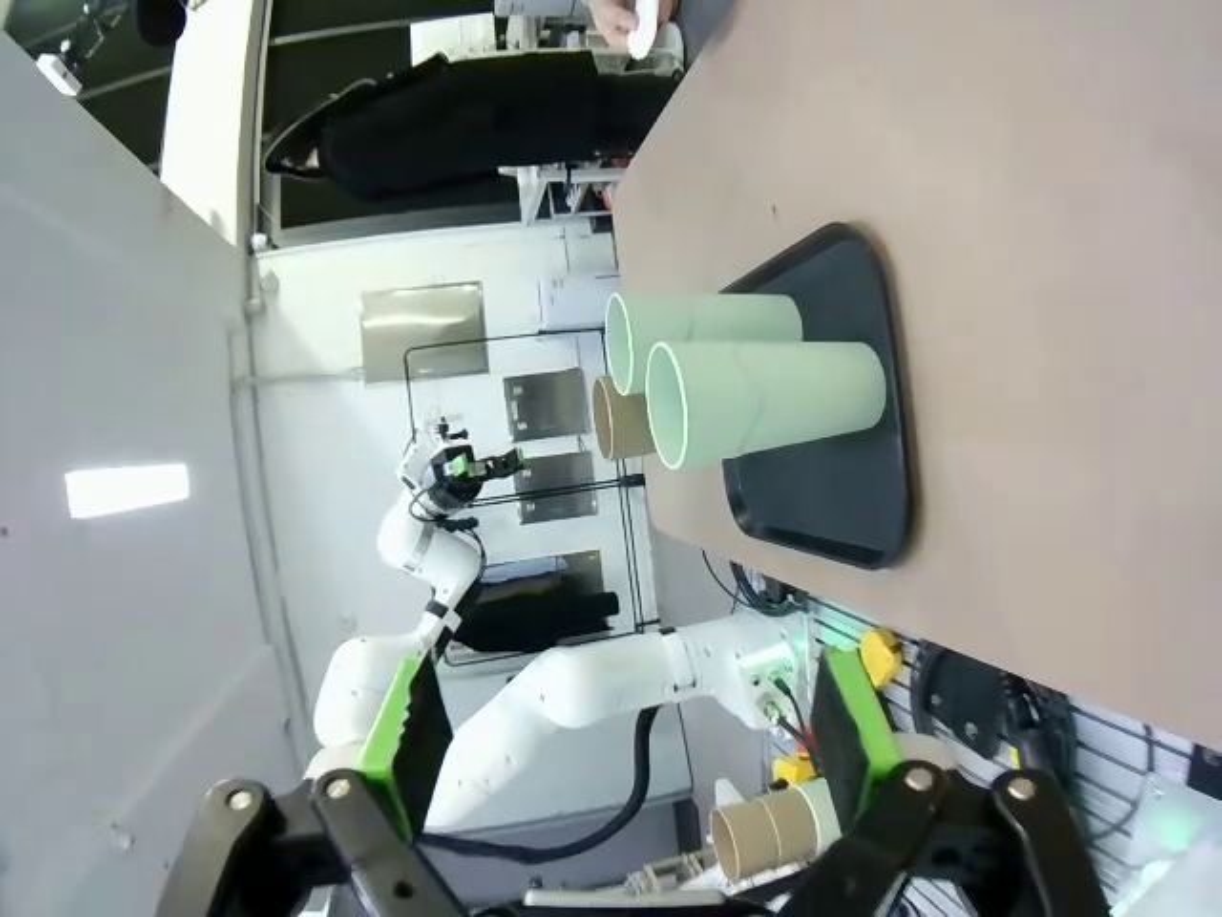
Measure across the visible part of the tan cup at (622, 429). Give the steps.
Physical size ≈ 7.2 cm
Endpoints: (614, 384), (628, 457)
Apparent size = sqrt((628 - 614)^2 + (457 - 384)^2) = 74 px
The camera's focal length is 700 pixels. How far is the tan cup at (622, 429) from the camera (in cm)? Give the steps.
Depth = focal length * physical size / apparent size = 700 * 7.2 / 74 = 68.1 cm
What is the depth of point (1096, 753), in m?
0.43
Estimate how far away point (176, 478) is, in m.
2.82
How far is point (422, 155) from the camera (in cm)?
219.1
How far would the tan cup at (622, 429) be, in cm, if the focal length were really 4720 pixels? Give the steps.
Depth = focal length * physical size / apparent size = 4720 * 7.2 / 74 = 459.2 cm
